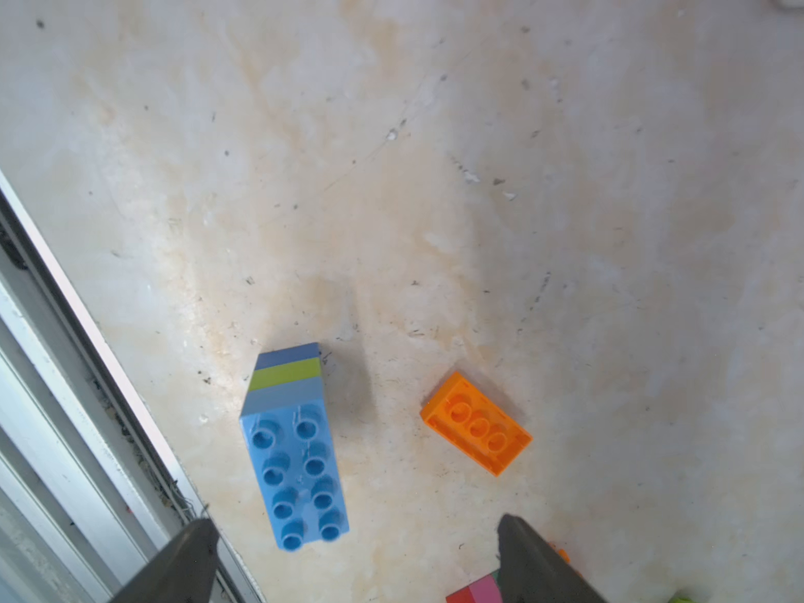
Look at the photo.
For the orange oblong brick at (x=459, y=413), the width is 0.03 m.
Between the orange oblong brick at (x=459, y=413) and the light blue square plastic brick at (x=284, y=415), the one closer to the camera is the light blue square plastic brick.
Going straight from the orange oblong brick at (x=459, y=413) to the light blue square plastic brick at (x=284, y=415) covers 0.11 m.
